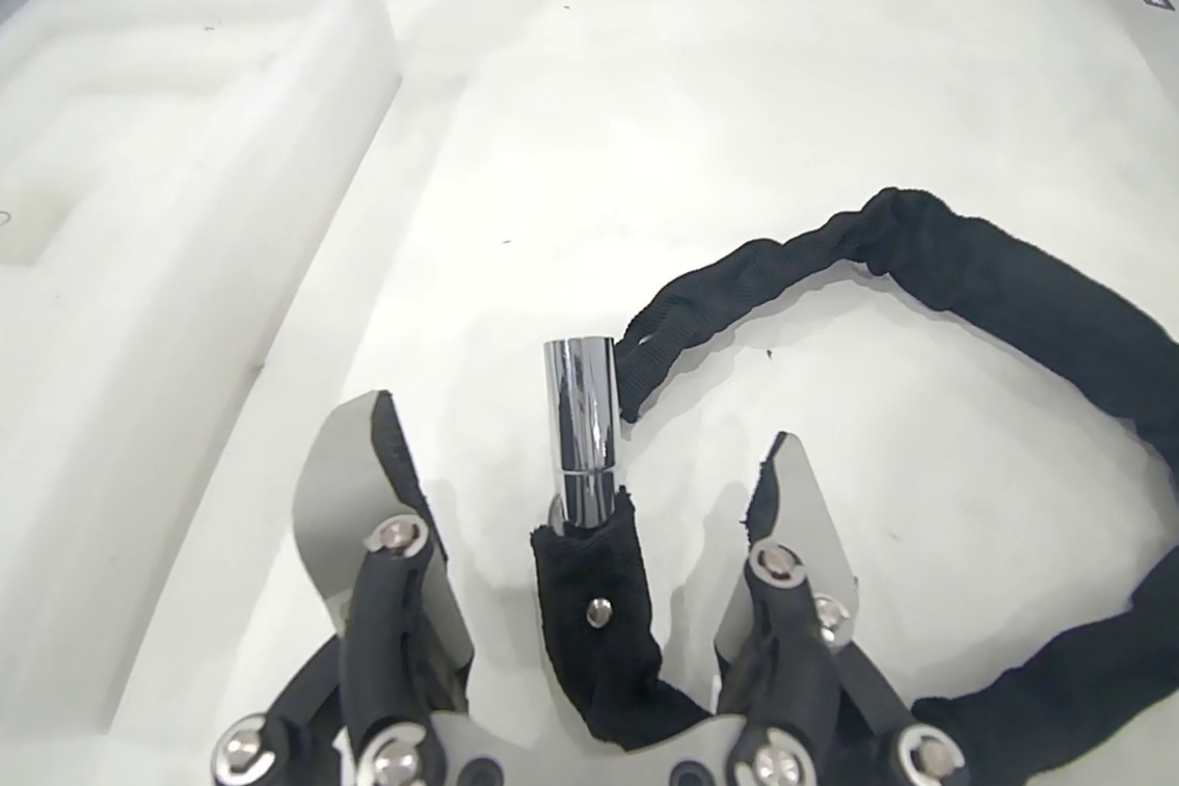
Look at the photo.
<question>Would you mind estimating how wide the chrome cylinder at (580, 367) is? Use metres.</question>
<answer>~0.017 metres</answer>
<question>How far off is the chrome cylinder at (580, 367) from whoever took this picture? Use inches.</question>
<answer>~4.8 inches</answer>
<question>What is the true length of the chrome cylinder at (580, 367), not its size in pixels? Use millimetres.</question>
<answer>~47 millimetres</answer>
